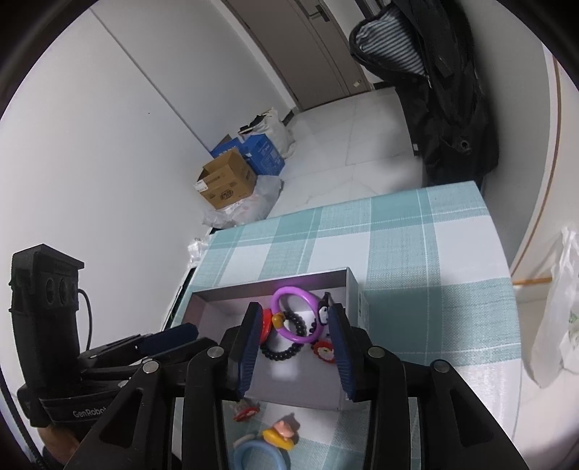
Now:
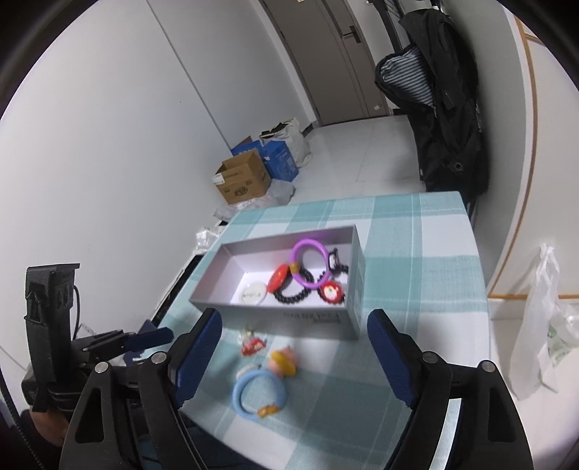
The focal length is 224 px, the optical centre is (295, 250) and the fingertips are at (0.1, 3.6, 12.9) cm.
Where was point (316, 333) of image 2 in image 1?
[313, 399]
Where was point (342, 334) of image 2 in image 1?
[342, 403]
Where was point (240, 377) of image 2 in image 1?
[236, 447]
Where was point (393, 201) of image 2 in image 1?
[395, 203]
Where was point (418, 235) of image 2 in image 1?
[432, 251]
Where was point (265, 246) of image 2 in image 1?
[241, 293]
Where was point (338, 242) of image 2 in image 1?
[329, 286]
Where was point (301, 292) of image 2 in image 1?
[292, 347]
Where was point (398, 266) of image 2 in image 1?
[411, 302]
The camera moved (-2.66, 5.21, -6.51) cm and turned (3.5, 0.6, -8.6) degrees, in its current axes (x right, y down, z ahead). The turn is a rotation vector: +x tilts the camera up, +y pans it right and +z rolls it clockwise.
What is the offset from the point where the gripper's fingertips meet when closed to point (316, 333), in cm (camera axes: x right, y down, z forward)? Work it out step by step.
Match in image 1: (313, 399)
Lens distortion: too large to triangulate
Depth ≈ 20.1 cm
Right of the camera ≈ 1.9 cm
Down from the camera ≈ 7.8 cm
From the fingertips = (right, down, depth) - fingertips = (1.9, 7.8, 20.1) - (0.1, 3.6, 12.9) = (1.8, 4.2, 7.2) cm
Would closing now pinch that exact spot? no
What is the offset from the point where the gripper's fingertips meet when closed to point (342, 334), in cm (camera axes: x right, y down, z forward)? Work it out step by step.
Match in image 1: (342, 403)
Lens distortion: too large to triangulate
Depth ≈ 19.1 cm
Right of the camera ≈ 4.2 cm
Down from the camera ≈ 7.7 cm
From the fingertips = (right, down, depth) - fingertips = (4.2, 7.7, 19.1) - (0.1, 3.6, 12.9) = (4.1, 4.1, 6.2) cm
Would closing now pinch that exact spot? no
